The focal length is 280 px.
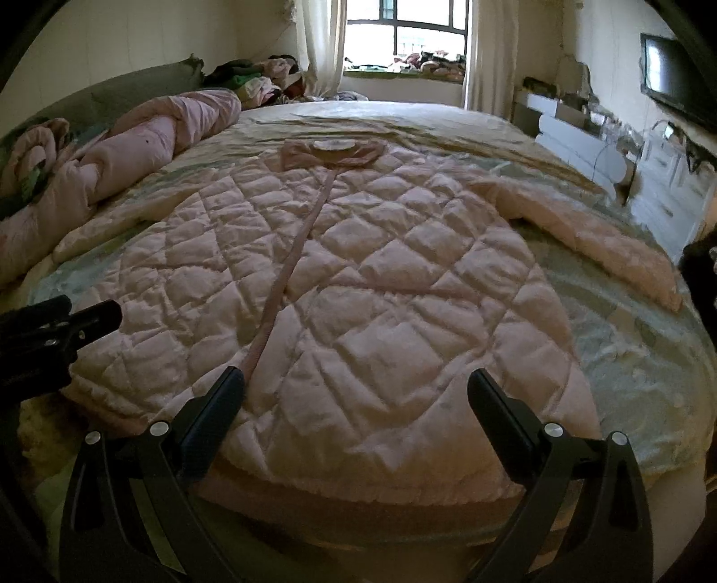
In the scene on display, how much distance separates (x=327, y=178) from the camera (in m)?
0.449

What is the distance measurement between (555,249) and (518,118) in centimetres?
287.7

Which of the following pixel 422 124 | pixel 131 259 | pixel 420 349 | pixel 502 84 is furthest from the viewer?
pixel 502 84

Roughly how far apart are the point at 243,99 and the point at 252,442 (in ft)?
7.431

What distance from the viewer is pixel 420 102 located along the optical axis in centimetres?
233.3

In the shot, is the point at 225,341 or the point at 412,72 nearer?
the point at 225,341

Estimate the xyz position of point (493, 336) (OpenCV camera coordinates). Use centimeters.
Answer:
(10.2, 3.1, 18.8)

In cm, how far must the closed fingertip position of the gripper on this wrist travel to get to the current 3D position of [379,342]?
6.4

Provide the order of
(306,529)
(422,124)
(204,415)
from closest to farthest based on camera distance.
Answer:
(204,415) → (306,529) → (422,124)

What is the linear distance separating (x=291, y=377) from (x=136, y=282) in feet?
0.770

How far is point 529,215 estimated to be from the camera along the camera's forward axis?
0.341m

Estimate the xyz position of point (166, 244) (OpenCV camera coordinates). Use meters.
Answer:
(-0.267, -0.071, 0.315)

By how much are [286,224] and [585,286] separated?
40.8 cm

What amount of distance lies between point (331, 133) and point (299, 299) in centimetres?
78.3

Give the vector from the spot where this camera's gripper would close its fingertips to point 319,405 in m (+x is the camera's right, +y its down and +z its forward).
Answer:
(-0.025, 0.032, 0.032)

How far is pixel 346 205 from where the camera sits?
1.206 ft

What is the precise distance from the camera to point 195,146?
929mm

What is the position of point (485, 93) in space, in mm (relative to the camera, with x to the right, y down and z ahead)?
(1288, -2019, 2003)

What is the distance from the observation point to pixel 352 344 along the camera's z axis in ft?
0.633

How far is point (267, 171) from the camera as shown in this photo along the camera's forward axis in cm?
49.8

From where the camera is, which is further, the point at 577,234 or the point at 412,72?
the point at 412,72

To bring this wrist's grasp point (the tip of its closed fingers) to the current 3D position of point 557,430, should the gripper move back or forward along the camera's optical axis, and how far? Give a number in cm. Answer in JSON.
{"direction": "back", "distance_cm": 7.1}

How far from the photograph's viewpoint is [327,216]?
34.7 centimetres

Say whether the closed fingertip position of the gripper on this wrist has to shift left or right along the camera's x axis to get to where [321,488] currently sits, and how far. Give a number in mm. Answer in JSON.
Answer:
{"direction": "left", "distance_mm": 22}

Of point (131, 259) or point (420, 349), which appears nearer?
point (420, 349)

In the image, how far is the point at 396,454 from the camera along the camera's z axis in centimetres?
13.7

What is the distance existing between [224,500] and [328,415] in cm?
9.5
